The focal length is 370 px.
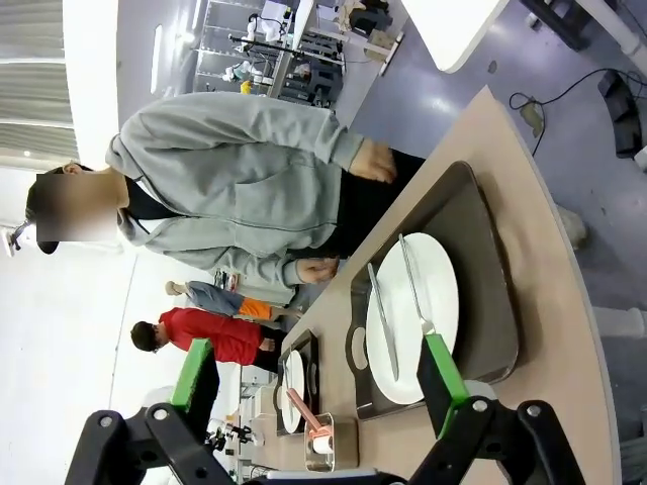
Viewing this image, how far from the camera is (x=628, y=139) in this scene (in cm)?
81.7

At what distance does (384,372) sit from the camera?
567 millimetres

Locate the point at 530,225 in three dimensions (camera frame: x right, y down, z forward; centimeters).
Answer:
(22.6, -2.3, 36.0)

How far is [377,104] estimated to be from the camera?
2906 mm

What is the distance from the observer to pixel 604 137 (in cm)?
95.5

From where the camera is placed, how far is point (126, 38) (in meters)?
2.693

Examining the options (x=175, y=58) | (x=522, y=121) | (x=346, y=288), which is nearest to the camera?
(x=346, y=288)

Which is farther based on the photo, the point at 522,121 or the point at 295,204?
the point at 522,121

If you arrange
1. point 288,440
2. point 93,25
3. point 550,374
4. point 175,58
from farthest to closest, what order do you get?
point 175,58
point 93,25
point 288,440
point 550,374

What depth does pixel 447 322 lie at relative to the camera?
0.446 m

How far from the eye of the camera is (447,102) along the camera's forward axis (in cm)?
193.2

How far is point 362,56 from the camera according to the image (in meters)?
3.414

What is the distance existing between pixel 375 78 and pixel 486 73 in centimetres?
161.0

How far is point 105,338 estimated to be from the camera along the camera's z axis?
13.154 ft

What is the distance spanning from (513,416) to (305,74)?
4283mm

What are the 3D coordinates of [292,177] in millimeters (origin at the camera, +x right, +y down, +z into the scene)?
(-74, -164, 854)

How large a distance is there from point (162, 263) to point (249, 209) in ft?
15.240

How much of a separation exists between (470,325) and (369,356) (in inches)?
9.42

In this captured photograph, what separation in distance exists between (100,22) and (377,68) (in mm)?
2479

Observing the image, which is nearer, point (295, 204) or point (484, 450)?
point (484, 450)

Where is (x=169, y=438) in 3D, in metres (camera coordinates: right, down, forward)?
(-0.040, 0.049, 0.080)

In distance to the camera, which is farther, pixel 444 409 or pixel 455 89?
pixel 455 89

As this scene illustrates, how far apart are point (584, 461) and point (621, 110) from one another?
1109 mm
